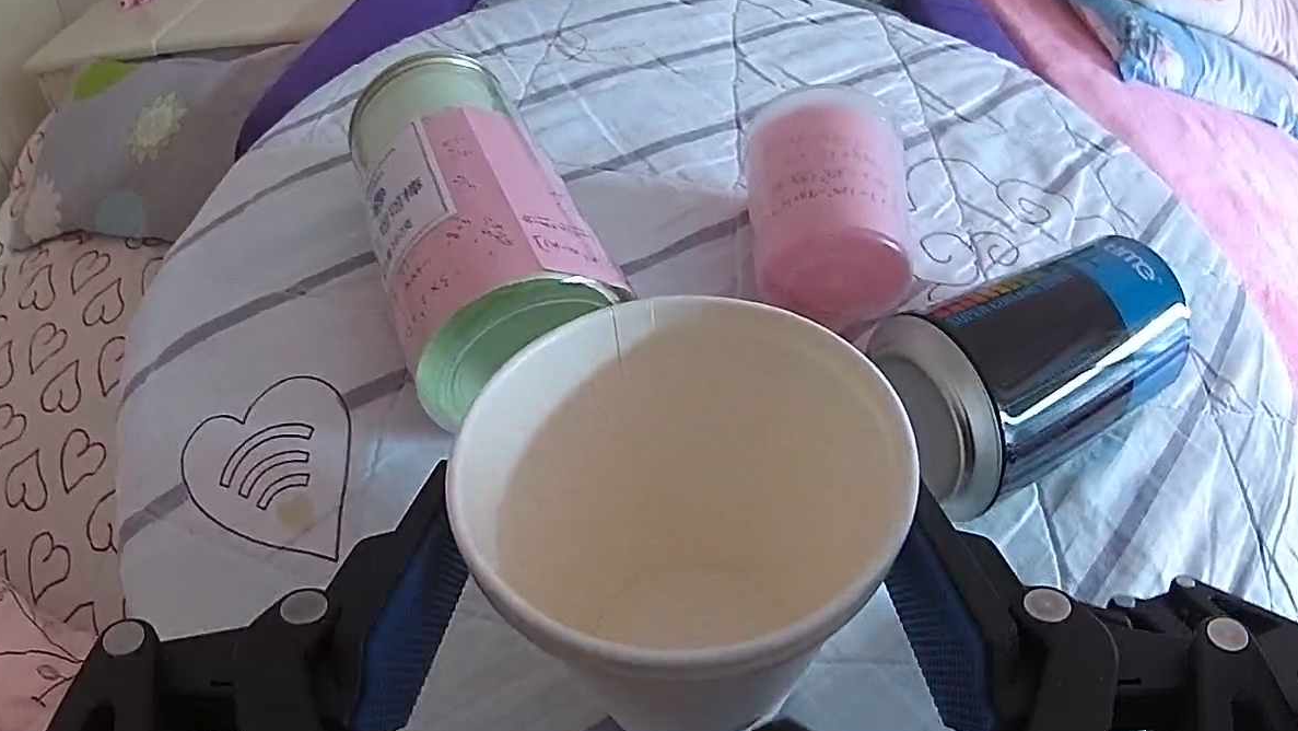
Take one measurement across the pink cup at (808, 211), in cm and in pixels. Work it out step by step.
Real span ≈ 5.5 cm
Opposite edges: (751, 216), (907, 203)
Apparent span = √((907 - 751)² + (216 - 203)²) = 157 px
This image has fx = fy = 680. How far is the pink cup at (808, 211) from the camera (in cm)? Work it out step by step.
Distance from the camera = focal length · real span / apparent span = 680 · 5.5 / 157 = 23.8 cm
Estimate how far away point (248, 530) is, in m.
0.164
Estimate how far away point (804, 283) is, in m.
0.225
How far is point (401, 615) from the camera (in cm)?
8.0
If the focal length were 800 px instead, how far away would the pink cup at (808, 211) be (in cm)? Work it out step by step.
Distance from the camera = focal length · real span / apparent span = 800 · 5.5 / 157 = 28.0 cm
